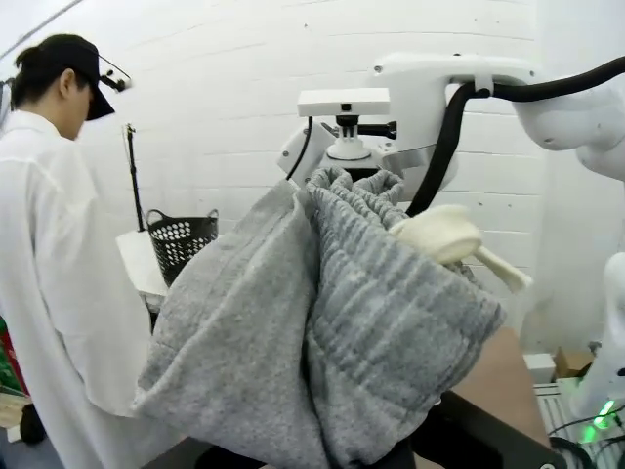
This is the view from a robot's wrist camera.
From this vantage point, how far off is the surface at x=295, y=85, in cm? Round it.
about 170 cm
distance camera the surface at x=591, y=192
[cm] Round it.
about 138 cm
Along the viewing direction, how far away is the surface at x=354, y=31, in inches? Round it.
about 61 in
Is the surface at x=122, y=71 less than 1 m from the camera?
no
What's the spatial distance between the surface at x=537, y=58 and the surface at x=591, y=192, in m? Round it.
about 0.74 m
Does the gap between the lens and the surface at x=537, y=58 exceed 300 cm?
no
